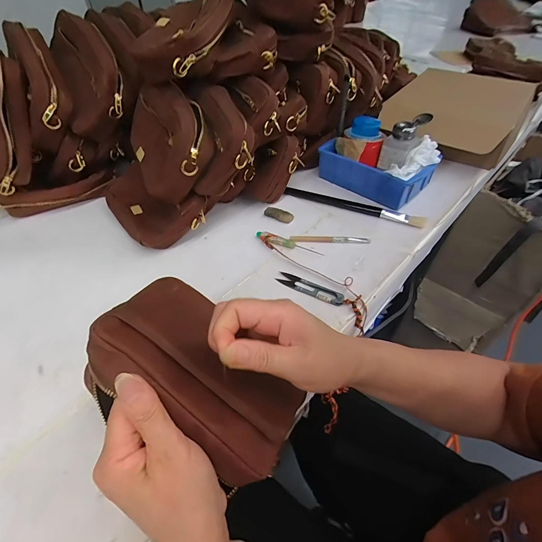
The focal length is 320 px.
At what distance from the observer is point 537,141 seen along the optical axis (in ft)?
3.232

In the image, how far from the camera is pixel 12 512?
0.954 ft

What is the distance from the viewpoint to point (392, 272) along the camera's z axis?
18.93 inches

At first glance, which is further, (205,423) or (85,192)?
(85,192)

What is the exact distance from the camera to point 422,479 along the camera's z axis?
438 mm

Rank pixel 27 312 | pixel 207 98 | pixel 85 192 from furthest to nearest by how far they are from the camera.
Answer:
pixel 85 192 > pixel 207 98 > pixel 27 312

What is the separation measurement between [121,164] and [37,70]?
0.204 m

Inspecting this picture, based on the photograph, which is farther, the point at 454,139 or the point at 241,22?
the point at 454,139

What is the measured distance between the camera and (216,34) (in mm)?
469

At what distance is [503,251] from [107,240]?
2.851 ft

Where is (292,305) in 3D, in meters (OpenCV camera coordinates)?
(0.016, 0.027, 0.248)

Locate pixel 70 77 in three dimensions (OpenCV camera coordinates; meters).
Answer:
(-0.345, -0.333, 0.556)

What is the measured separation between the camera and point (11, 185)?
0.538 metres

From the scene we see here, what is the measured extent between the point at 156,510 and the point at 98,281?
381 millimetres

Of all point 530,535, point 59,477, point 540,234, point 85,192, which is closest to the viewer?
point 530,535

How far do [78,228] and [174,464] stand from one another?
1.663 feet

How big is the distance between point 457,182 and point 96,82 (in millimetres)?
729

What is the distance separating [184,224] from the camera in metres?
0.504

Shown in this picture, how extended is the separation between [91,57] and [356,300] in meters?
0.575

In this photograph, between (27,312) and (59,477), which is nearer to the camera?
(59,477)

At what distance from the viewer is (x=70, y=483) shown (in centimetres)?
30.6

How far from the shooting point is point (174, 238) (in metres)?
0.505

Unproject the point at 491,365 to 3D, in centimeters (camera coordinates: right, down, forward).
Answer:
(23.0, 9.9, 33.7)
